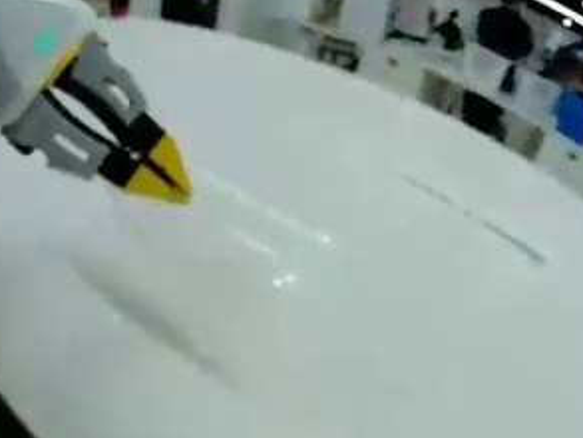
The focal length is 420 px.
- Estimate the distance between the camera and the spot at pixel <450, 339>. (in m) Return JSON.
- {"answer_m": 0.352}
- Find the distance between the spot at pixel <152, 363> and the camera. (in m) Return JSON.
- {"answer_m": 0.246}
- What's the range from the camera to the spot at pixel <227, 291> (m)? Return JSON.
- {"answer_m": 0.323}
